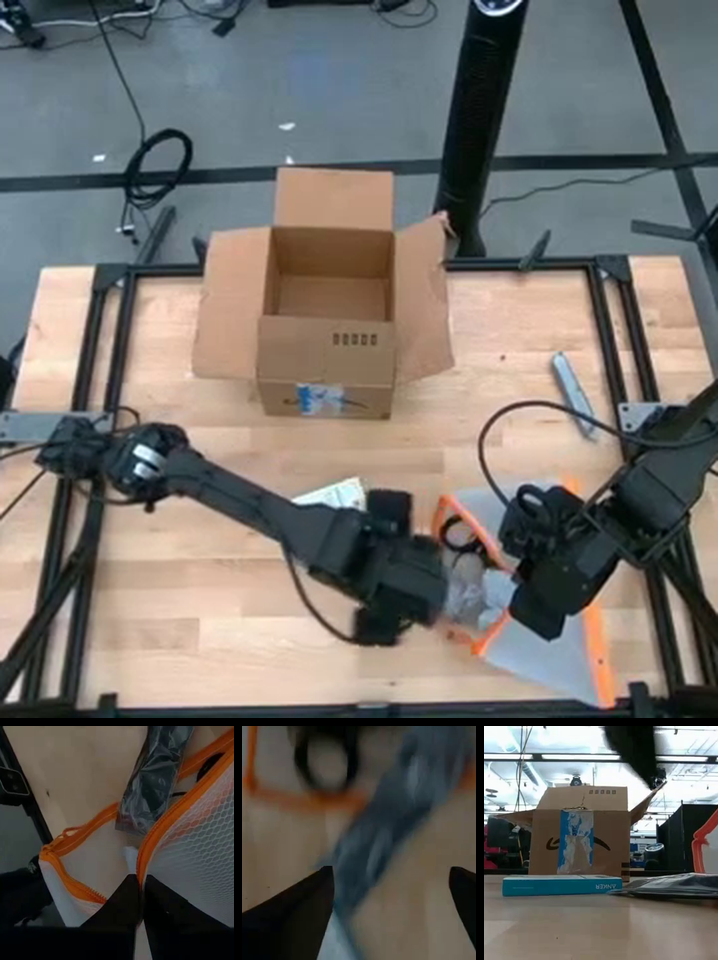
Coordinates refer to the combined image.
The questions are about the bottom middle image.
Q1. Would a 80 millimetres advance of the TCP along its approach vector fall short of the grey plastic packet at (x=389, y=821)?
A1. Yes

